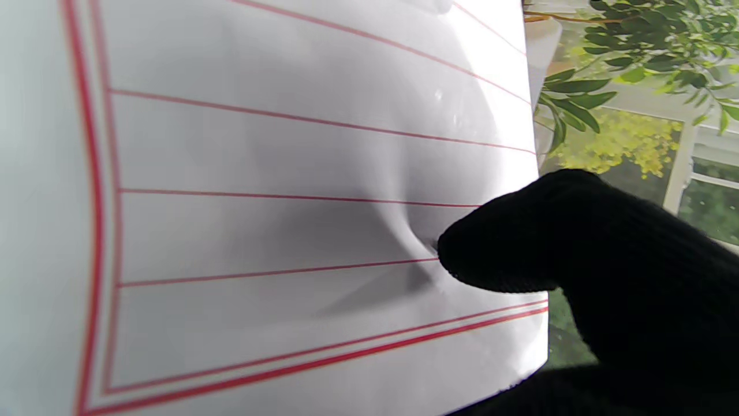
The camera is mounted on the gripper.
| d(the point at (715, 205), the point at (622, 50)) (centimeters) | 29 |
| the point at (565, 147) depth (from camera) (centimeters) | 51 |
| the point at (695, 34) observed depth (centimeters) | 51 |
